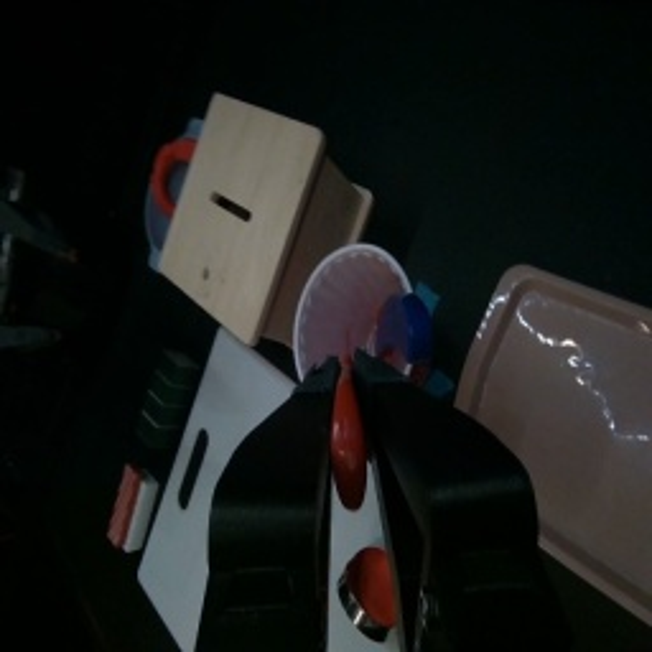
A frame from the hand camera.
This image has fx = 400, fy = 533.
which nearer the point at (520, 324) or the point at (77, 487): The point at (520, 324)
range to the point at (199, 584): 48 centimetres
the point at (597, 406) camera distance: 30 centimetres
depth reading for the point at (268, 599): 7 centimetres
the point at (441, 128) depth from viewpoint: 41 centimetres
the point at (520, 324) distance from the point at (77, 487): 68 centimetres
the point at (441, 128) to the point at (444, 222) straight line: 8 centimetres
